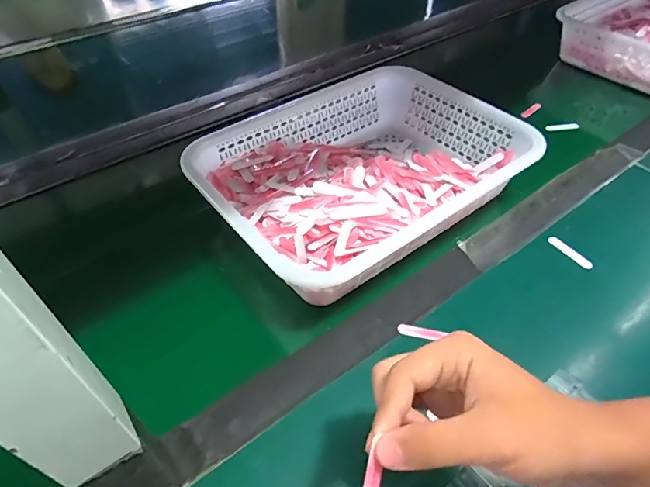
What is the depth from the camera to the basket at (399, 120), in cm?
51.8
